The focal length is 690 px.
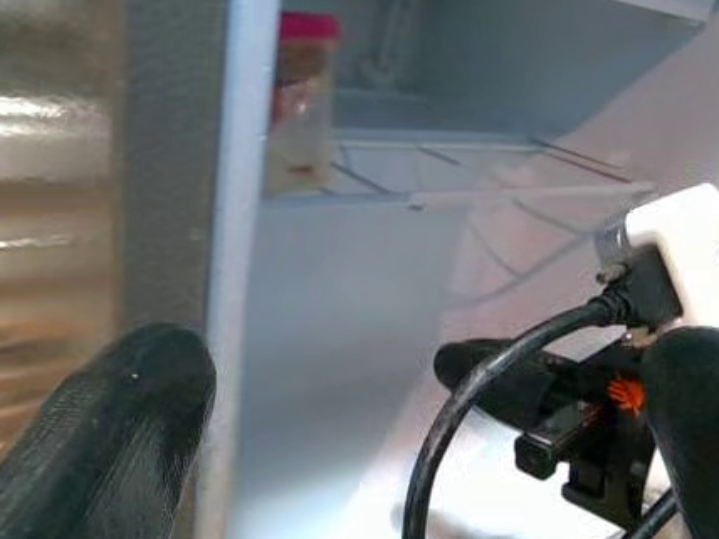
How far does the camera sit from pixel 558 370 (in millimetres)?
285

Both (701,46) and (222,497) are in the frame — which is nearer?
(222,497)

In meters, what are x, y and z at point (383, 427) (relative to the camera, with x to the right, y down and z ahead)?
(0.016, 0.106, 0.454)

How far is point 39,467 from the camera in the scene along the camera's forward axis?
6.3cm

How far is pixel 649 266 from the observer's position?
0.220 m

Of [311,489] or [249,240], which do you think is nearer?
[249,240]

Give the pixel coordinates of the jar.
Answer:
(304, 78)

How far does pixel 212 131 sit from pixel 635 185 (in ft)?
1.239

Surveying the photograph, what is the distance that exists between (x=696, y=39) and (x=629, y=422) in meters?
0.283

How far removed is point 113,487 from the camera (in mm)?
66

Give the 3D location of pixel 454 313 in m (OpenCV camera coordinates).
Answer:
(0.076, 0.036, 0.552)

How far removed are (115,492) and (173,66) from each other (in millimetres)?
99

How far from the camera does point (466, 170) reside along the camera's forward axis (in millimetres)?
446

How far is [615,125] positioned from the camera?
0.466m

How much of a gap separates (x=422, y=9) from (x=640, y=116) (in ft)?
0.734

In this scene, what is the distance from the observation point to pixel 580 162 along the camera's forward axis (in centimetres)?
48.5

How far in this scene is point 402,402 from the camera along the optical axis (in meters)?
0.483

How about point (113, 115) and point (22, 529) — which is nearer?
point (22, 529)
